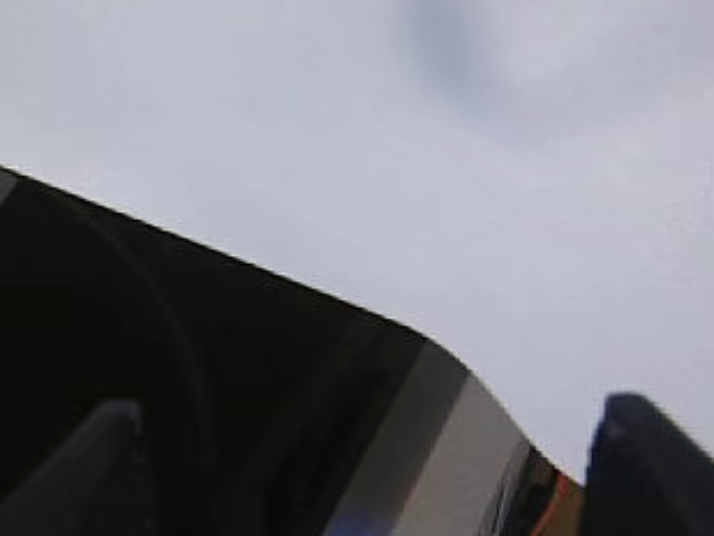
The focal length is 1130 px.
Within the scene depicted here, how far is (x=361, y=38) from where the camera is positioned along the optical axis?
0.257m

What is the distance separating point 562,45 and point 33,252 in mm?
377

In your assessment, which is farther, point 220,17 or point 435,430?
point 435,430

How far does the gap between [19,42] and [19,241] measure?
1.002ft

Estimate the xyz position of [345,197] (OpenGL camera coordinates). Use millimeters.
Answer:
(-3, 17, -273)

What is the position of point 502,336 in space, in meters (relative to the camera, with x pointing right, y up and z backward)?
(0.035, -0.016, -0.276)

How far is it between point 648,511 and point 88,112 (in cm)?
21.5

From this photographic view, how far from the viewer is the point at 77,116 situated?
284 millimetres

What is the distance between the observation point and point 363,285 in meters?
0.281

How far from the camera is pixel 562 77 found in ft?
0.813

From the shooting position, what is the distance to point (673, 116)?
9.62 inches

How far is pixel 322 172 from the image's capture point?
27.2 cm

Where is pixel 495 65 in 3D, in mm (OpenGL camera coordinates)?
(31, 45, -251)

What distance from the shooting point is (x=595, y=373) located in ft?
0.895

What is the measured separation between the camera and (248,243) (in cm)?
28.5

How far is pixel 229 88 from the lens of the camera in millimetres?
271

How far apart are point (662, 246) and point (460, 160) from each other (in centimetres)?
4.9

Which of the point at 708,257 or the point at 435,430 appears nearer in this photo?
the point at 708,257

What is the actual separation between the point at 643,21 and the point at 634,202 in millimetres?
41

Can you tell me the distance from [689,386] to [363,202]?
0.289 feet

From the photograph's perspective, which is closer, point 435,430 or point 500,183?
point 500,183
